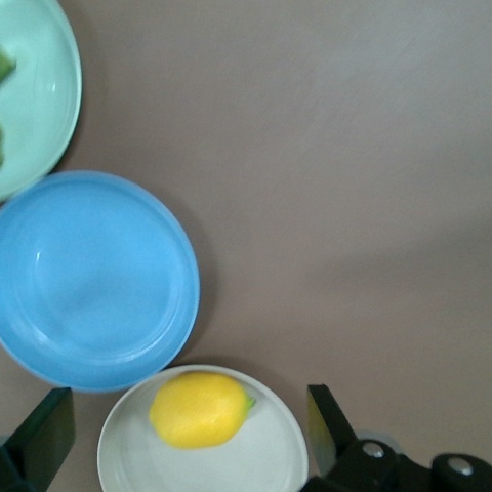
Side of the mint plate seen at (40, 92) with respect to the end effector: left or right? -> Left
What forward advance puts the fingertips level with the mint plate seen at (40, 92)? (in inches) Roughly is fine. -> 8 in
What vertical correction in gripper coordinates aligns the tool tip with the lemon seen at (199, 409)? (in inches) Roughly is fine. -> Down 4 in
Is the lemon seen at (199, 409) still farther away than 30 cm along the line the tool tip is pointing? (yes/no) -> No
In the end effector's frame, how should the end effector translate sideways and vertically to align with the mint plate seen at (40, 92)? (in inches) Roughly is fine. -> Left 6 in, up 7 in
